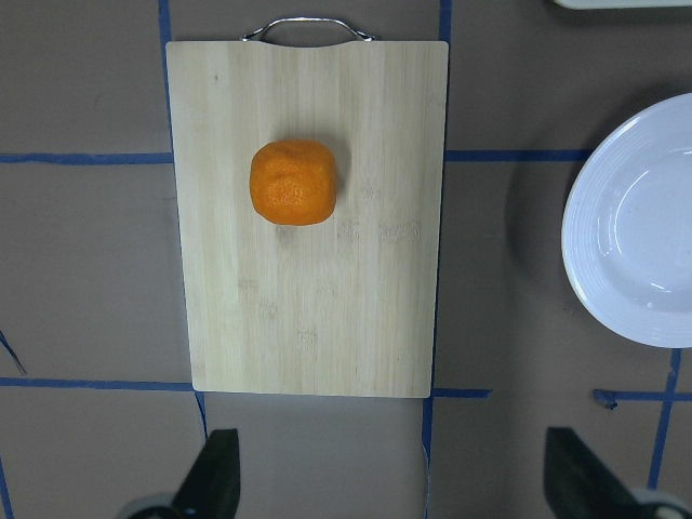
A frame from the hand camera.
Question: Distance of point (493,345) relative to point (606,97), in cm? Number only.
Answer: 24.7

Question: Find the distance between point (311,321) and point (636,344). Measure in cm. Number only.
Answer: 31.8

Question: Next, the distance between point (454,175) and point (664,447). Measure in cm. Number only.
Answer: 36.0

